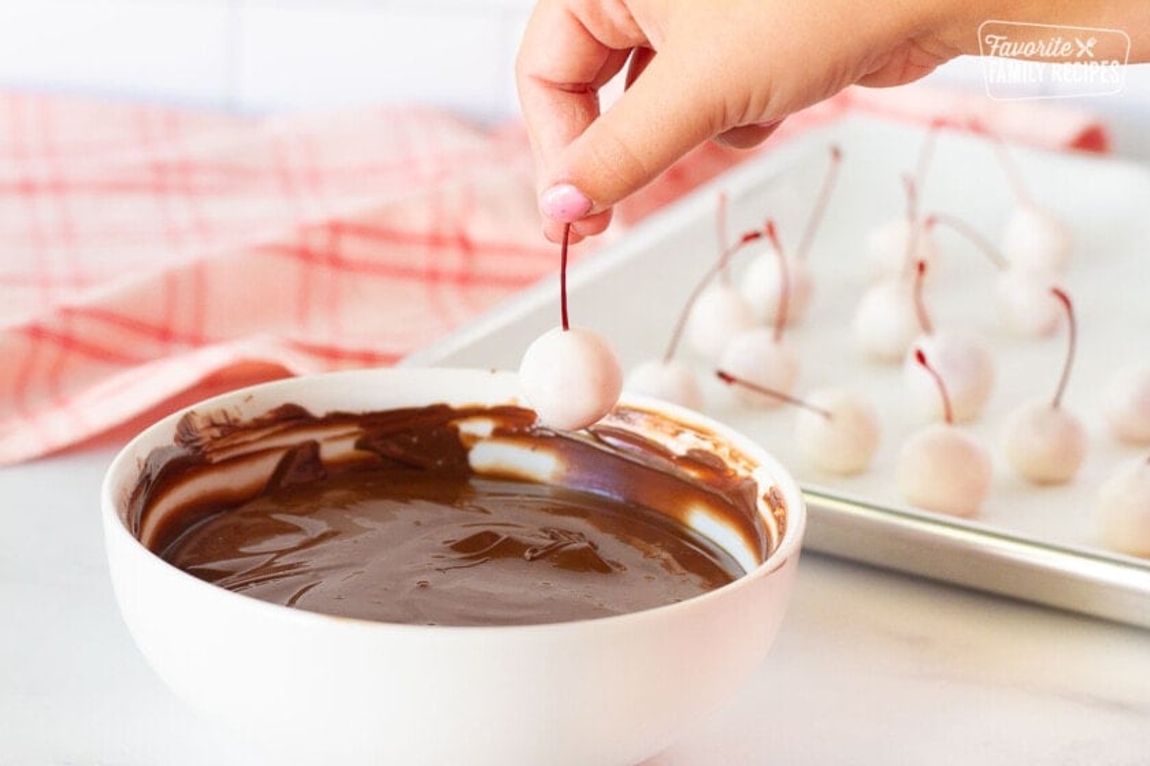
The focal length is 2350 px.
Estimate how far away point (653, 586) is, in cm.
44.6
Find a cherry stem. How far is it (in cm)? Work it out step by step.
Position in the image: (700, 289)
Edge pixels: (663, 360), (748, 231)
Size in pixels = √((748 − 663)² + (360 − 231)²) = 154 px
Real size ≈ 4.0 cm
Depth = focal length × real size / size in pixels = 2350 × 4.0 / 154 = 61.0 cm
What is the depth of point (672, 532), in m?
0.481
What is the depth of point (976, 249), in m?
0.784
